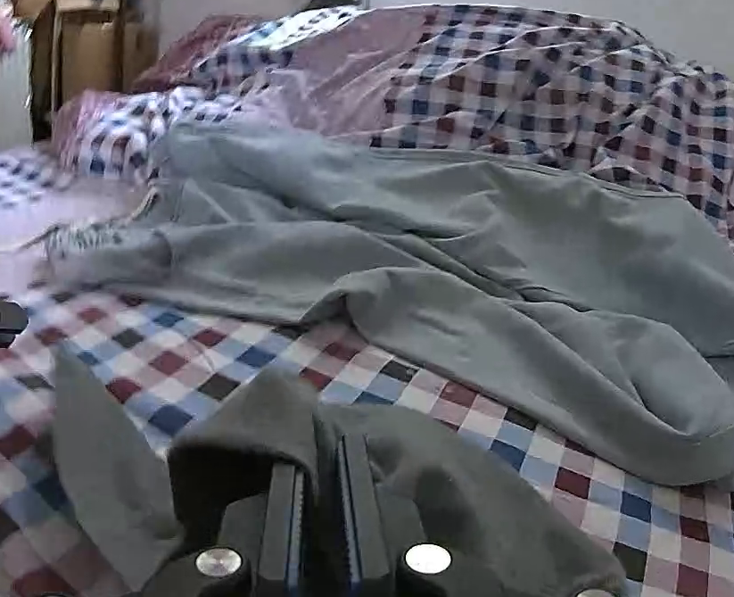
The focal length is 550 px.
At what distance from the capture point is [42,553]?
0.676ft

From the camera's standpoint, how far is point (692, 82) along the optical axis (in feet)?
2.48

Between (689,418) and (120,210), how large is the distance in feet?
2.23

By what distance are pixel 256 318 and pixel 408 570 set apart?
15.94 inches

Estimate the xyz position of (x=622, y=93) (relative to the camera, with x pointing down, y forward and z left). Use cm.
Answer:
(-32.4, 76.2, -41.1)

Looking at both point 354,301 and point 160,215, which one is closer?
point 354,301

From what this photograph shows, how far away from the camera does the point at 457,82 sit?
0.78 m

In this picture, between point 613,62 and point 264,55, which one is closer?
point 613,62

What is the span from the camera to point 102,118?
797mm

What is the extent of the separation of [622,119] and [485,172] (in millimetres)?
282

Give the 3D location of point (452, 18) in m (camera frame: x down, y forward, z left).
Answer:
(-0.487, 0.864, -0.158)

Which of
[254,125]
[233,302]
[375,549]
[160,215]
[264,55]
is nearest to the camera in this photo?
[375,549]

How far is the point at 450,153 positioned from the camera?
710mm

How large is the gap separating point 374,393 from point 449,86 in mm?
558

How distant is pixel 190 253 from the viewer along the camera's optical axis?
1.680 feet

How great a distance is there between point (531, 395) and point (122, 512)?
301mm

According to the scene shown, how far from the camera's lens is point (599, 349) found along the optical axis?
0.44 meters

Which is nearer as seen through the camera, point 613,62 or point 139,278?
point 139,278

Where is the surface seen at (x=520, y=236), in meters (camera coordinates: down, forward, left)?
(-0.071, 0.615, -0.177)

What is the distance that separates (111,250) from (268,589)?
479mm

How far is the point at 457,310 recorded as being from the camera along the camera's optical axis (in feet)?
1.63

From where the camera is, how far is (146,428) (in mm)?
324

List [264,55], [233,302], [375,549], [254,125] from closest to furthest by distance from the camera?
[375,549], [233,302], [254,125], [264,55]
